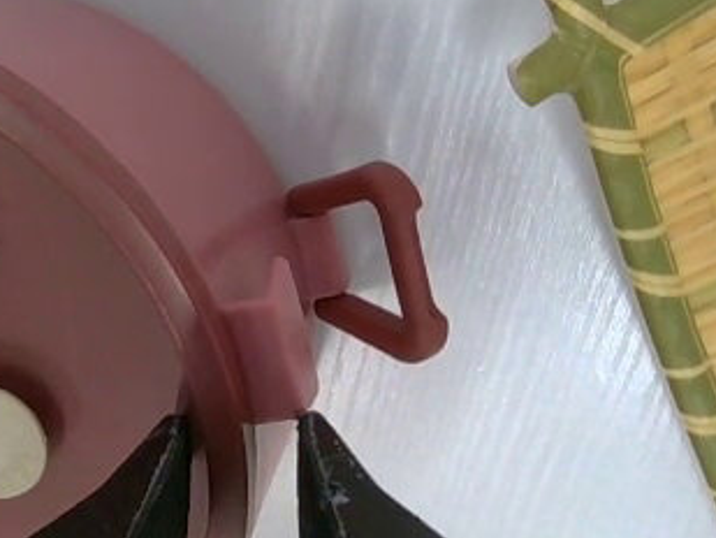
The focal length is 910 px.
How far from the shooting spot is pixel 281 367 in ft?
0.450

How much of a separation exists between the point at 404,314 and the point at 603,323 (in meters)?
0.045

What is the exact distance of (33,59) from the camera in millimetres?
137

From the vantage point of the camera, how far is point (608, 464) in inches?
8.23

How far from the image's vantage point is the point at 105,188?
12.3 cm

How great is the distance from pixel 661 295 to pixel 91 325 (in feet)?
0.354

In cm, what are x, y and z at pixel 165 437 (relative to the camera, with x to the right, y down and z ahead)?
(-2.8, 2.5, 13.1)

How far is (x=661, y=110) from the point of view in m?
0.168

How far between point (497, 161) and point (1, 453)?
112 millimetres

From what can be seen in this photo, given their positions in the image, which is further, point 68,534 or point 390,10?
point 390,10

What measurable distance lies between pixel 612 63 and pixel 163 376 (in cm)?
9.1

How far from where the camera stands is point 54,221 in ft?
0.444

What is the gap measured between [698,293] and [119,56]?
0.393ft

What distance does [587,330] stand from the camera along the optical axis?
0.655ft

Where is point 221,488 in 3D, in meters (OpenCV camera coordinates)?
(-0.021, 0.034, 0.139)

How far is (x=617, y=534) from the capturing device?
0.703ft

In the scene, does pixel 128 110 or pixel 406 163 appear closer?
pixel 128 110

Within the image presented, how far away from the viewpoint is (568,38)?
15.3cm

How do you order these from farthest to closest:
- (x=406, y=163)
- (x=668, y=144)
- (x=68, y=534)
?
(x=406, y=163)
(x=668, y=144)
(x=68, y=534)

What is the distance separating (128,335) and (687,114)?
0.105 m

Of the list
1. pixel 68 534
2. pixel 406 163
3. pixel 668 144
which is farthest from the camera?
pixel 406 163

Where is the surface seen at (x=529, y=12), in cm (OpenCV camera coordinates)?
(3.3, -4.9, 18.1)

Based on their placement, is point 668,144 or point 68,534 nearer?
point 68,534
